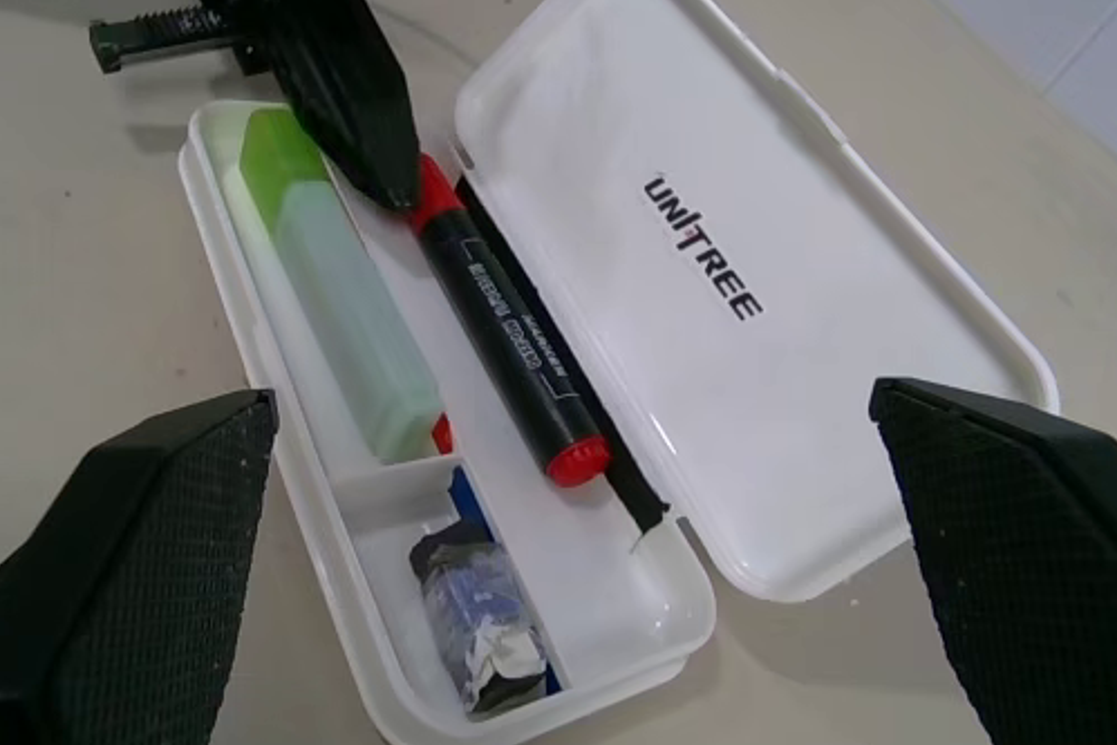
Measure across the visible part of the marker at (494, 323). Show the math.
Actual span ≈ 1.7 cm
Edges: (471, 336), (527, 306)
Apparent span = sqrt((527 - 471)^2 + (336 - 306)^2) = 64 px
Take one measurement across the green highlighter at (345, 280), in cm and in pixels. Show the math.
Actual span ≈ 2.2 cm
Edges: (301, 303), (375, 266)
Apparent span = sqrt((375 - 301)^2 + (303 - 266)^2) = 83 px
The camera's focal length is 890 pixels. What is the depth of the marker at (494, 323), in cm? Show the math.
Depth = focal length * actual span / apparent span = 890 * 1.7 / 64 = 23.6 cm
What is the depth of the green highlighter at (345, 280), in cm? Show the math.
Depth = focal length * actual span / apparent span = 890 * 2.2 / 83 = 23.6 cm
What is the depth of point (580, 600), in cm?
21.7
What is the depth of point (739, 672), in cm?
22.0
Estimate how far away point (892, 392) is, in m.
0.099
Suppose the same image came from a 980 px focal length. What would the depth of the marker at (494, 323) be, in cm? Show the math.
Depth = focal length * actual span / apparent span = 980 * 1.7 / 64 = 26.0 cm
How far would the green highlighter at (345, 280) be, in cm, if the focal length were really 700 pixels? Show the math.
Depth = focal length * actual span / apparent span = 700 * 2.2 / 83 = 18.6 cm
